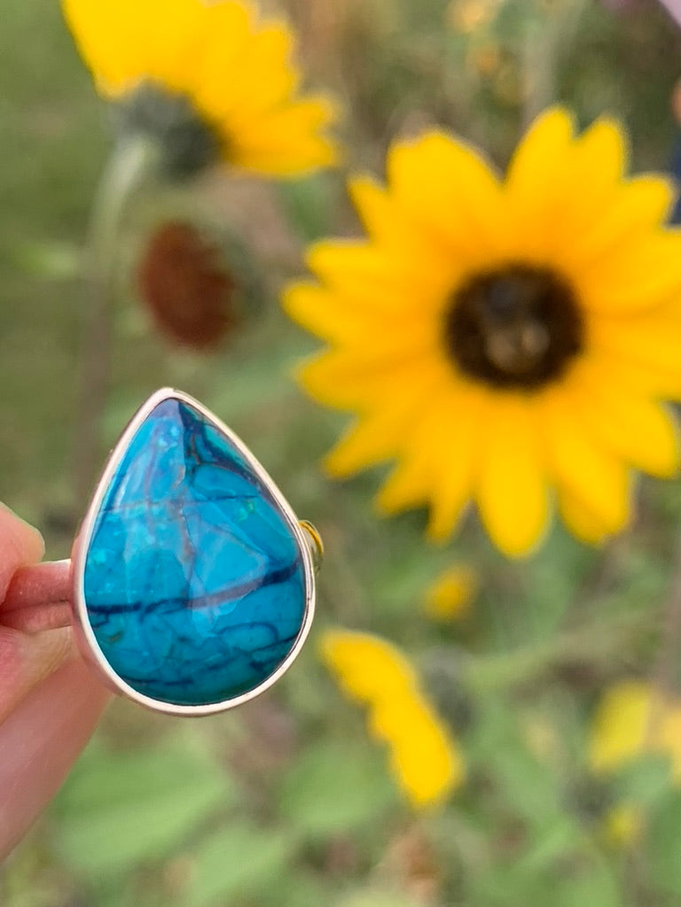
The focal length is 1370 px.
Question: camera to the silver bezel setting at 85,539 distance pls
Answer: Approximately 9 cm

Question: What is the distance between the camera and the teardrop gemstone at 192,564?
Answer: Approximately 9 cm

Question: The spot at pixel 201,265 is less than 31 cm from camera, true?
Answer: Yes

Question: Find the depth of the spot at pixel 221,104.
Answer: Approximately 12 cm

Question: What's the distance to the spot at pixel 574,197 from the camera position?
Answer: Approximately 11 cm

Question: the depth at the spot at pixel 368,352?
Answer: Approximately 12 cm

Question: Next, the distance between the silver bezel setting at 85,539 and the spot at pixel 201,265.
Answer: Approximately 5 cm

